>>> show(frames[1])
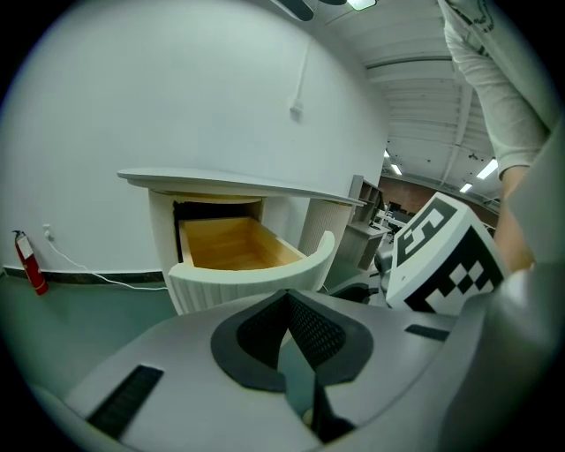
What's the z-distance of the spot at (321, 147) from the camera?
The z-distance from the camera to the spot at (321, 147) is 101.6 cm.
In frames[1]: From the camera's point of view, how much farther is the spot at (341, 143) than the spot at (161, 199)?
Relative to the spot at (161, 199), the spot at (341, 143) is further back by 88.3 cm.
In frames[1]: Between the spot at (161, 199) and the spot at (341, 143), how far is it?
A straight line from the spot at (341, 143) to the spot at (161, 199) would be 142.3 cm long.
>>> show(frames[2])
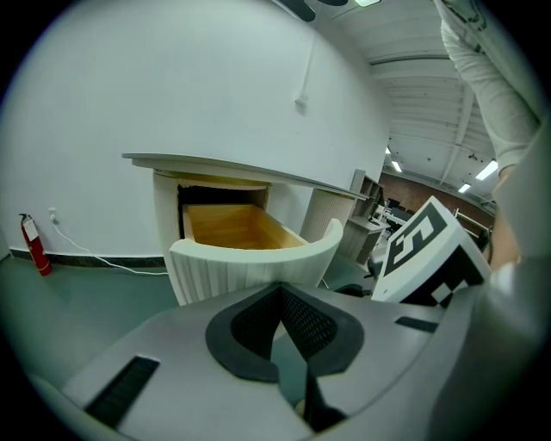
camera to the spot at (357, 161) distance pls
Measured from the camera, the spot at (357, 161) is 129.8 cm away.
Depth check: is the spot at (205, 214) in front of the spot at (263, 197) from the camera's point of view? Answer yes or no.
Yes
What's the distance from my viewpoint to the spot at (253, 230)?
The spot at (253, 230) lies at roughly 42.2 cm from the camera.
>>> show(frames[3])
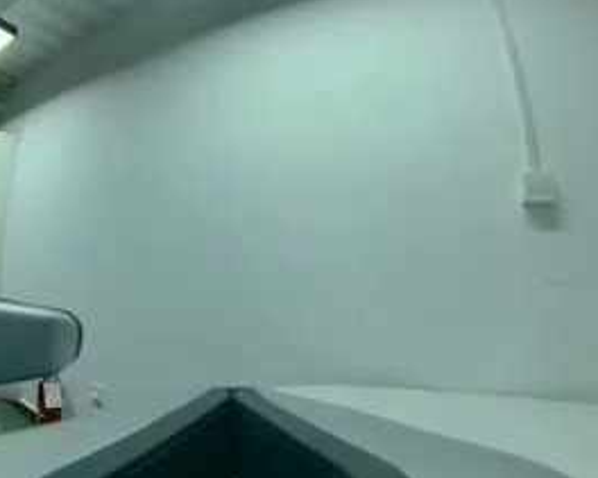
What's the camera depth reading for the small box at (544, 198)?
The camera sees the small box at (544, 198) at a depth of 84.3 cm.
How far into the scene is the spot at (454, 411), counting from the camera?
The camera is separated from the spot at (454, 411) by 78.6 cm.
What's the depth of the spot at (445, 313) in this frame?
From where the picture was taken, the spot at (445, 313) is about 94.8 cm away.
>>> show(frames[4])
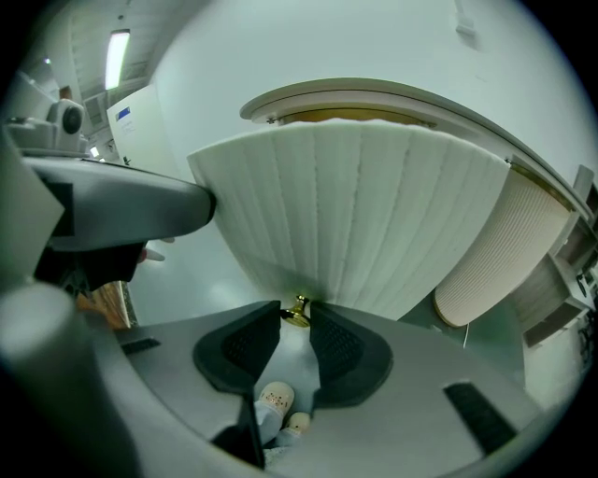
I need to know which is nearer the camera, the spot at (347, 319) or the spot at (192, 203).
Between the spot at (347, 319) and the spot at (192, 203), the lens is nearest to the spot at (192, 203).
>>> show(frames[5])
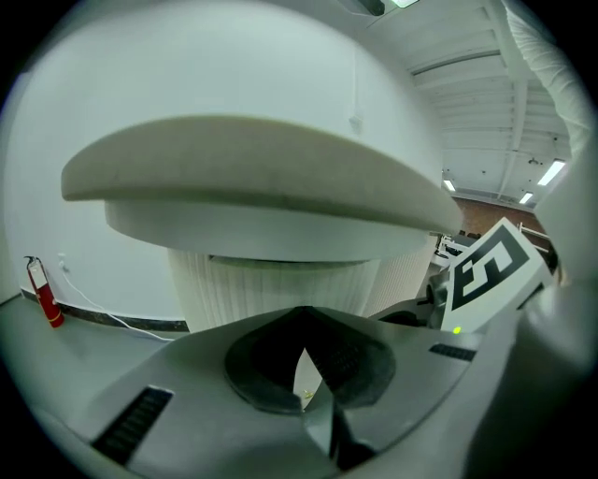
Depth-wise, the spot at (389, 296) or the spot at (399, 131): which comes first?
Between the spot at (389, 296) and the spot at (399, 131), the one closer to the camera is the spot at (389, 296).
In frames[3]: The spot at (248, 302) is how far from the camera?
The depth of the spot at (248, 302) is 117.6 cm.
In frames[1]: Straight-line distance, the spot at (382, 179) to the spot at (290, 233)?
The distance from the spot at (382, 179) to the spot at (290, 233) is 601.3 cm.
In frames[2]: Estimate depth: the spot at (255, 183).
From the lens, the spot at (255, 183) is about 32.7 cm away.
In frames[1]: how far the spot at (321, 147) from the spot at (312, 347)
In the real scene, the spot at (321, 147) and the spot at (312, 347) are separated by 124.3 cm, point to point.
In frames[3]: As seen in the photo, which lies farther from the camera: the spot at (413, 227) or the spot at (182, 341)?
Between the spot at (182, 341) and the spot at (413, 227), the one that lies farther from the camera is the spot at (182, 341).
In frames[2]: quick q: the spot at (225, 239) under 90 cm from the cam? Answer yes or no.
Yes
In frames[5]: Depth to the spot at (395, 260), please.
The z-distance from the camera to the spot at (395, 260) is 57.8 cm.
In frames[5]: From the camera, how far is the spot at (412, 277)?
Looking through the camera, the spot at (412, 277) is about 55.3 cm away.
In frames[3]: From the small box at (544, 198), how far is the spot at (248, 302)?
In the real scene, the small box at (544, 198) and the spot at (248, 302) are separated by 96.0 cm, point to point.
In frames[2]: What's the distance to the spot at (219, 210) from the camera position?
The spot at (219, 210) sits 35.4 cm from the camera.
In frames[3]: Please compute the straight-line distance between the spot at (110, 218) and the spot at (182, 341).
The vector from the spot at (110, 218) to the spot at (182, 341) has a length of 72.6 cm.
